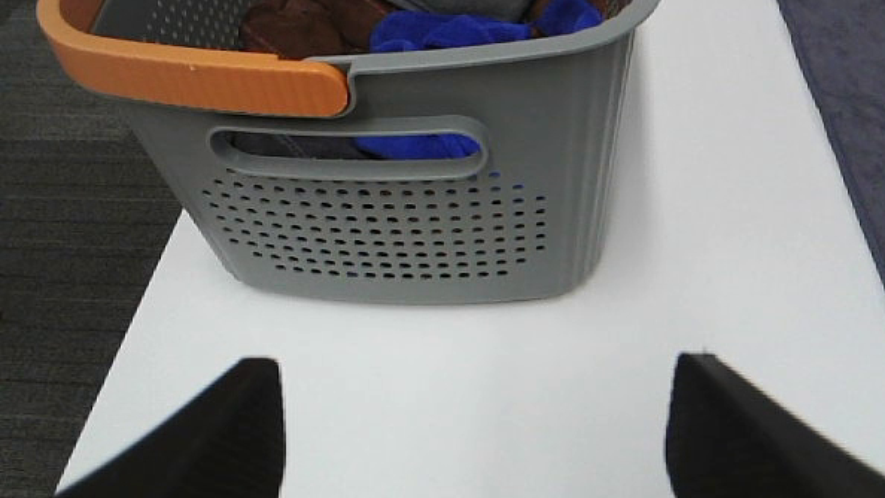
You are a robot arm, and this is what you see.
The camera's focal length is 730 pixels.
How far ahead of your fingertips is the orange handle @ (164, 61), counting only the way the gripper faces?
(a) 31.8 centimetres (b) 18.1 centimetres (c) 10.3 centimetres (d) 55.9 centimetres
(b) 18.1 centimetres
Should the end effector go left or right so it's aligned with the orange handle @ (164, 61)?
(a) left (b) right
(a) left
